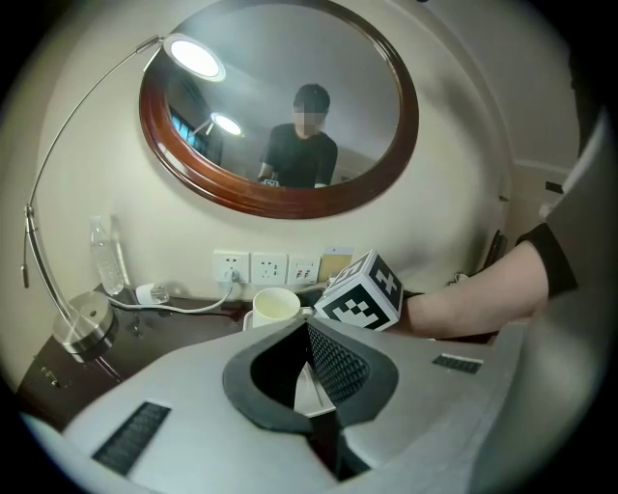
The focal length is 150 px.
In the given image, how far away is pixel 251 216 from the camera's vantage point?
12.79 inches

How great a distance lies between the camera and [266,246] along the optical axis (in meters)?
0.357

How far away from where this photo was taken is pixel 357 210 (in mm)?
394

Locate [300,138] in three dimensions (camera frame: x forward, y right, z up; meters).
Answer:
(0.286, -0.011, 0.240)

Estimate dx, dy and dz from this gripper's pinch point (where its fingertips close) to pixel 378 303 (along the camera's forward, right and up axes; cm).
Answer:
(1.4, 6.0, -0.2)

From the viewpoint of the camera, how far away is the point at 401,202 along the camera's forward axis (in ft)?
1.397

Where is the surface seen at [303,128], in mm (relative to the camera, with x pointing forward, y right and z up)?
(280, -4, 264)

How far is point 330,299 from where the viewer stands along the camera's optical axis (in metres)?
0.141

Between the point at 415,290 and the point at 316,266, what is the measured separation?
1.987ft

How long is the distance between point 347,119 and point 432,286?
3.075 feet

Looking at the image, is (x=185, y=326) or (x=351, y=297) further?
(x=185, y=326)

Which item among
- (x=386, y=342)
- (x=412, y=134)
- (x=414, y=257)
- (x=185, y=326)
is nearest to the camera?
(x=386, y=342)

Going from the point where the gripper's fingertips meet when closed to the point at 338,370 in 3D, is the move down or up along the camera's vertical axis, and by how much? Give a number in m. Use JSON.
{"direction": "down", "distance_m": 0.018}

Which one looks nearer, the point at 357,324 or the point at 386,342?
the point at 386,342

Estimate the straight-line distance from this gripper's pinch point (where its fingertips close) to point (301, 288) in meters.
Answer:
0.322

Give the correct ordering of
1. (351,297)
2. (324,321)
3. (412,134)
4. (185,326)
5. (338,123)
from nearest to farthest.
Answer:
(324,321) < (351,297) < (185,326) < (338,123) < (412,134)

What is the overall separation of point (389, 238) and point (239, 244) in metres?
0.465

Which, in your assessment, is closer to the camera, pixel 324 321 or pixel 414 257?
pixel 324 321

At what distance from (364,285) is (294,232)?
263mm

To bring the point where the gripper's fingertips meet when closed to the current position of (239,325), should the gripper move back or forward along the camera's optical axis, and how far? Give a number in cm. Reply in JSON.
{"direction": "forward", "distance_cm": 18.9}

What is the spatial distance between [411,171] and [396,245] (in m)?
0.268

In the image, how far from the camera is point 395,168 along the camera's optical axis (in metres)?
0.362

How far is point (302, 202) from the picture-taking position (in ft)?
1.059

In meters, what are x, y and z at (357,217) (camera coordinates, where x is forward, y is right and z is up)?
(0.401, 0.149, 0.078)

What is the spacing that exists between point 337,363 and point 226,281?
363 millimetres

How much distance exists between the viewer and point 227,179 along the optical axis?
0.874 feet

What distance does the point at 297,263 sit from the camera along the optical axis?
1.282ft
